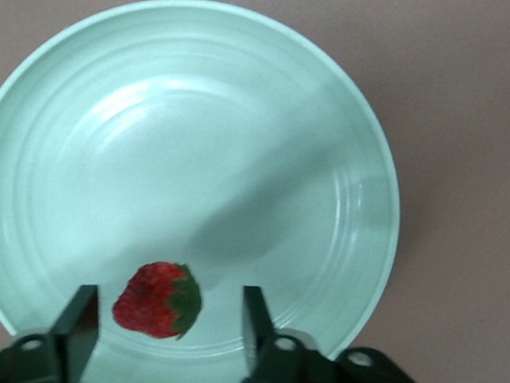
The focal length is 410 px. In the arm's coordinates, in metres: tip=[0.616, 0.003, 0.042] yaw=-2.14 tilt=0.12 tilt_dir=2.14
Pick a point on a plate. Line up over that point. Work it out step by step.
Plate: pixel (178, 129)
Spot straight below the gripper: (169, 305)
Gap right in the image ~ 0.002 m
Gap up in the image ~ 0.065 m
Image right, in the arm's axes = (cos(yaw), sin(yaw)) = (cos(-2.14), sin(-2.14)) = (-0.539, -0.842)
Image up, in the arm's axes = (-sin(yaw), cos(yaw)) = (0.842, -0.539)
Move = gap right * image right + gap up * image up = 0.002 * (-0.539, -0.842) + 0.065 * (0.842, -0.539) = (0.054, -0.037) m
Target = tip + move = (0.616, 0.003) + (0.054, -0.037) = (0.670, -0.034) m
Length of the move = sqrt(0.054**2 + (-0.037)**2) = 0.065 m
Lined up before the move (within 0.02 m)? 0.065 >= 0.02, so no
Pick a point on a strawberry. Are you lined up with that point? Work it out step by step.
Strawberry: pixel (158, 305)
Spot straight below the gripper: (169, 305)
Gap right in the image ~ -0.003 m
Gap up in the image ~ 0.006 m
Image right, in the arm's axes = (cos(yaw), sin(yaw)) = (cos(-2.14), sin(-2.14)) = (-0.539, -0.842)
Image up, in the arm's axes = (-sin(yaw), cos(yaw)) = (0.842, -0.539)
Move = gap right * image right + gap up * image up = -0.003 * (-0.539, -0.842) + 0.006 * (0.842, -0.539) = (0.007, -0.001) m
Target = tip + move = (0.616, 0.003) + (0.007, -0.001) = (0.623, 0.002) m
Length of the move = sqrt(0.007**2 + (-0.001)**2) = 0.007 m
Lined up (within 0.02 m)? 0.007 < 0.02, so yes
